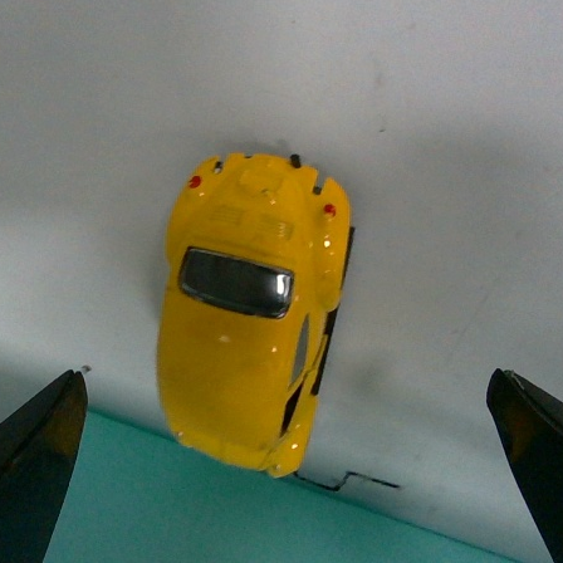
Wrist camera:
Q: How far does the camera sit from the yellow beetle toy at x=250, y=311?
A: Estimated at 0.105m.
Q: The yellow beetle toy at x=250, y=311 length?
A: 0.076m or so.
